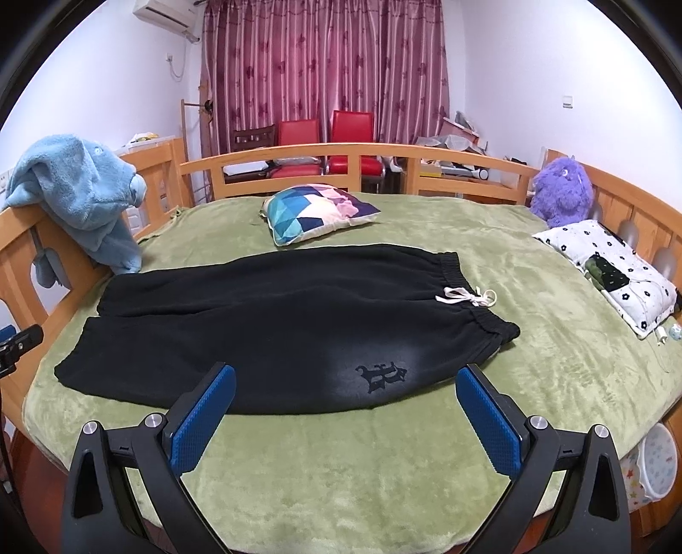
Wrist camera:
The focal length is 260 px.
The distance between the lens and point (259,204) is 106.2 centimetres.
In this image, the depth of point (322,161) is roughly 187.5 centimetres.
The direct distance between point (197,286) and point (406,235) works out to 62.5 centimetres.
Of point (307,125) and point (332,344), the lower depth value goes to point (332,344).
The depth of point (197,286) is 55.3 centimetres.
Between point (406,235) and point (528,156), the one that lies farther from the camera is point (528,156).
Going straight from point (528,156) to point (332,344) covers 182.8 centimetres.
